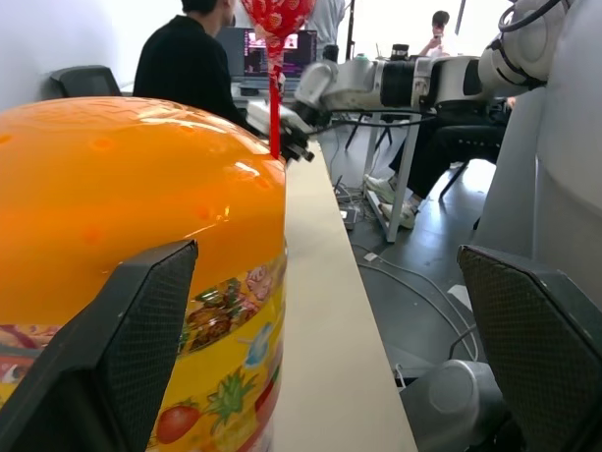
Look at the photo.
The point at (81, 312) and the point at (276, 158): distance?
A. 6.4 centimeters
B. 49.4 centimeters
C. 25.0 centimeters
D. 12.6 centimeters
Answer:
D
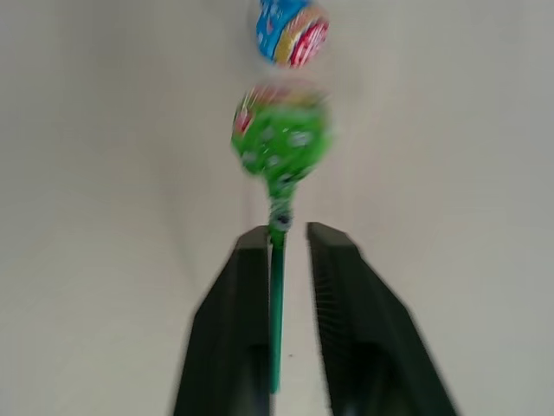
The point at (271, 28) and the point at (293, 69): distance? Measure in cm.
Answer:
1.9 centimeters
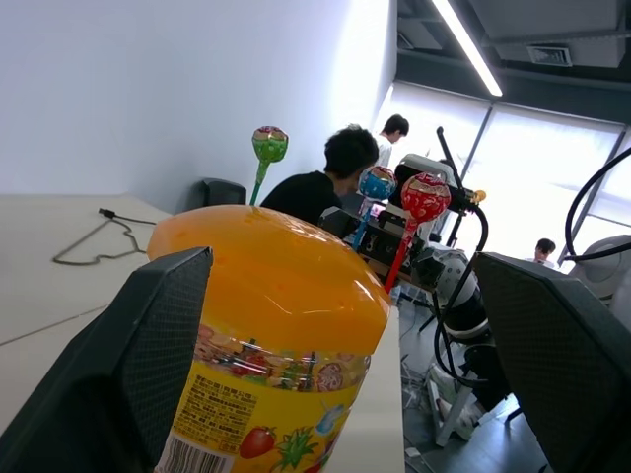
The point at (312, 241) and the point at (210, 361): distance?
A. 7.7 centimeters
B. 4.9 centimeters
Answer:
A
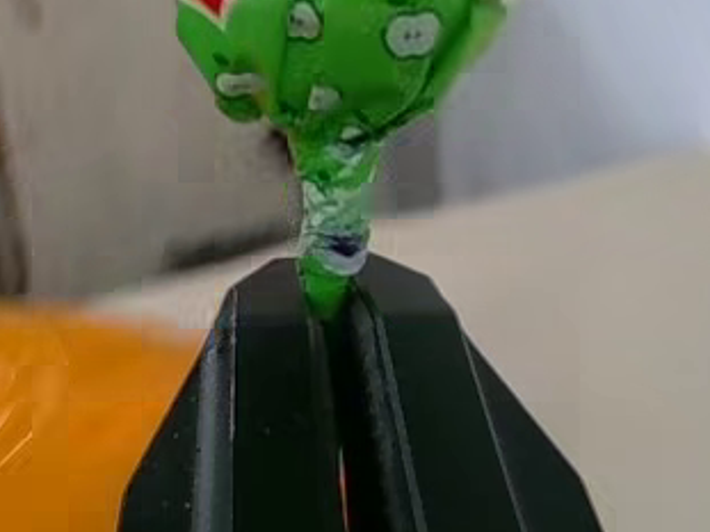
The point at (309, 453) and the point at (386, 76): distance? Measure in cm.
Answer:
3.3 centimeters
